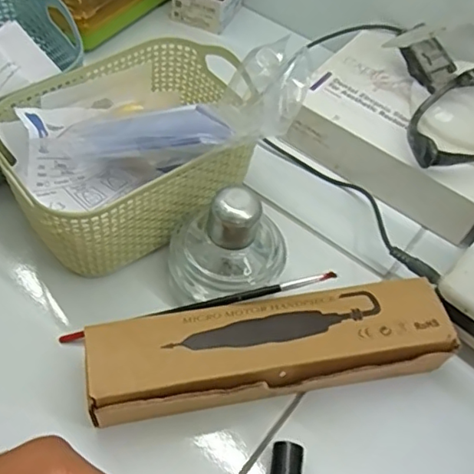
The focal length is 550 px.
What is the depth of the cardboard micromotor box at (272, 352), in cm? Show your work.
Edge pixels: (86, 382), (451, 320)
Actual size ≈ 21.6 cm
Apparent size = √((451 − 86)² + (382 − 320)²) = 370 px
Distance from the camera = focal length × actual size / apparent size = 550 × 21.6 / 370 = 32.1 cm
